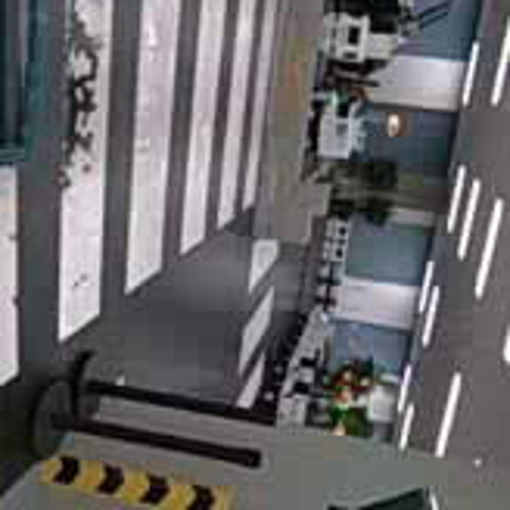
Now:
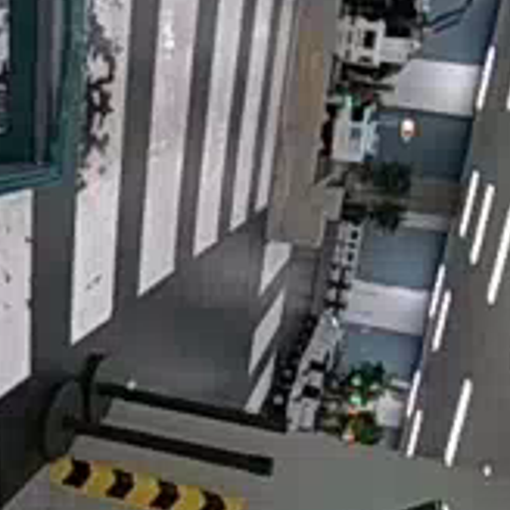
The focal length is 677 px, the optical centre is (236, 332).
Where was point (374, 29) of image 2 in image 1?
[358, 25]
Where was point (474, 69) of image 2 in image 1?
[459, 64]
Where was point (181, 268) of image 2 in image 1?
[169, 267]
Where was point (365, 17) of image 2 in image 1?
[349, 13]
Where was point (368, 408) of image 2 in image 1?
[359, 404]
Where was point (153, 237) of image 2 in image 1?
[140, 237]
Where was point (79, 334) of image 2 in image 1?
[67, 331]
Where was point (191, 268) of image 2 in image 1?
[178, 267]
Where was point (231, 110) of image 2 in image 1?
[216, 107]
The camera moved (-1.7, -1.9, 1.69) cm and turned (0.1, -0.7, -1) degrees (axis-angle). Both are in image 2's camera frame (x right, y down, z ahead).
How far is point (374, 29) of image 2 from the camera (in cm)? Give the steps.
Same point in image 1: (358, 25)
Lens distortion: small
Without the rotation = (358, 25) rotated by (-0.1, 0.7, 1) degrees = (372, 28)
Parallax in x = 372 - 374 = -2 px, too small to triangulate
Estimated depth: about 842.1 cm
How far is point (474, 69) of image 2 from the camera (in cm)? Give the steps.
Same point in image 1: (459, 64)
Lens distortion: small
Without the rotation = (459, 64) rotated by (-0.1, 0.7, 1) degrees = (473, 68)
Parallax in x = 473 - 474 = -1 px, too small to triangulate
Estimated depth: about 1325.3 cm
